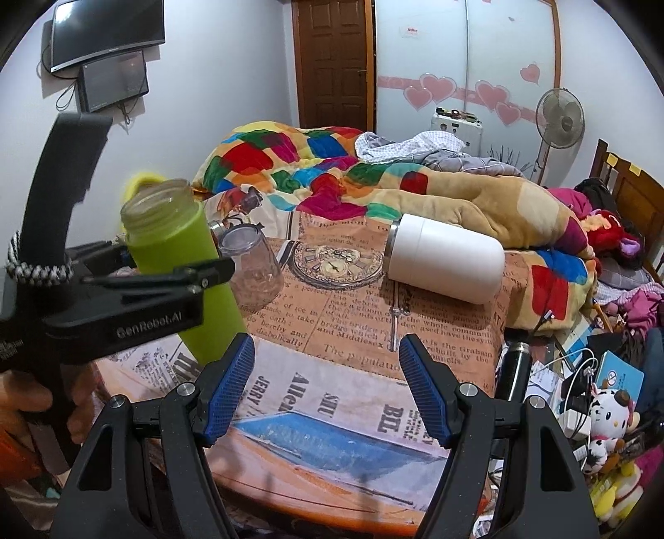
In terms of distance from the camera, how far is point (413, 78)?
144.5 cm

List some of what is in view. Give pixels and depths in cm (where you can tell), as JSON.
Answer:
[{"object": "white pedestal fan", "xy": [559, 120]}, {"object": "dark brown panelled wooden door", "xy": [335, 63], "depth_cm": 197.1}]

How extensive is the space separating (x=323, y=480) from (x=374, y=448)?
2.12 inches

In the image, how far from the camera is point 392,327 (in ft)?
0.902

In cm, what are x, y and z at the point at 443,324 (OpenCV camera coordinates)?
(13.7, 5.8, 26.9)

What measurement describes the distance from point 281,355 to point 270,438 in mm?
91

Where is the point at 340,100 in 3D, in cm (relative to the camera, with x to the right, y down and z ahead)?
(17.0, -184.0, 225.2)

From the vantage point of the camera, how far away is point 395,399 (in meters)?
0.217

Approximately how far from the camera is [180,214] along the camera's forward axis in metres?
0.132

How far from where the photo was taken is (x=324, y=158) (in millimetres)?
915

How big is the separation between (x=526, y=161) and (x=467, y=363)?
7.065 ft

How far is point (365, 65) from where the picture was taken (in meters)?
1.902

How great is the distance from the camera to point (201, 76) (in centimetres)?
120.7

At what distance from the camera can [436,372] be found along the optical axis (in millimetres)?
82

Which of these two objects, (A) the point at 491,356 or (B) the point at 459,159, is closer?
(A) the point at 491,356

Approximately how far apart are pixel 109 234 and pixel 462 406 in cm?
150.4

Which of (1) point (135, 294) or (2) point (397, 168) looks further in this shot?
(2) point (397, 168)

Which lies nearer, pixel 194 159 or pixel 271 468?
pixel 271 468
